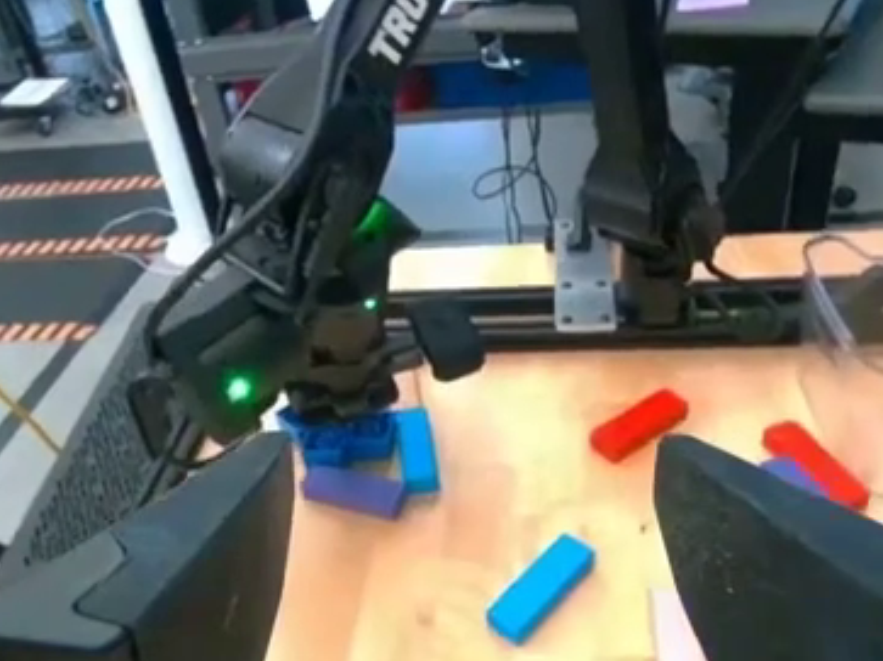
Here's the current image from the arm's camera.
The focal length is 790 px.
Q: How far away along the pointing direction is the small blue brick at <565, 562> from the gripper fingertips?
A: Roughly 0.308 m.
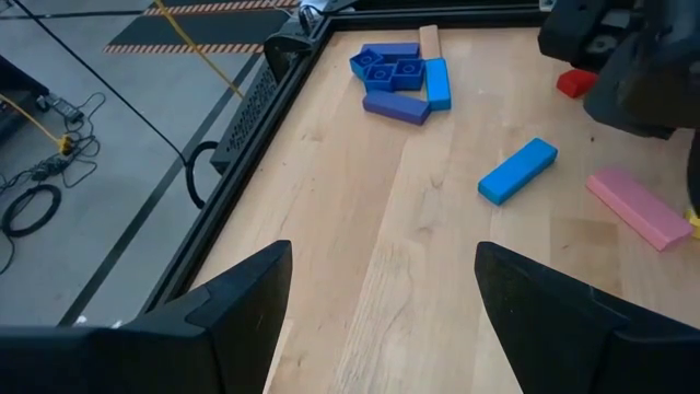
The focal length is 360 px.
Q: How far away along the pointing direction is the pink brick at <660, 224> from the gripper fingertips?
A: Roughly 0.144 m.
